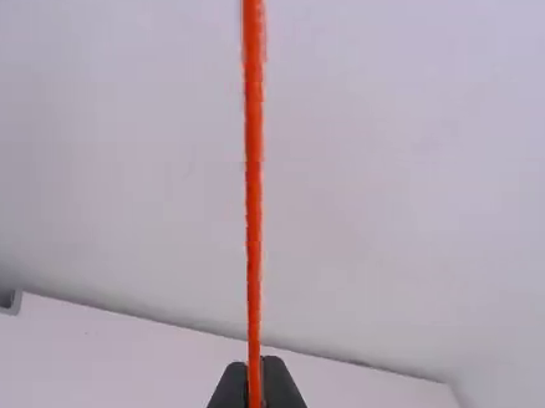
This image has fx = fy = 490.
Q1. pixel (x=373, y=240) further from lens than pixel (x=327, y=83)
Yes or no?
A1. yes

Q2. Do you think pixel (x=424, y=198) or pixel (x=526, y=286) is closer to the camera?
A2. pixel (x=424, y=198)

Q3. Could you work out the distance between pixel (x=373, y=240) and pixel (x=510, y=153)? Use cm. No need to be exact.
A3. 19 cm

Q4. Nearer to camera: pixel (x=16, y=269), or pixel (x=510, y=153)?
A4. pixel (x=16, y=269)

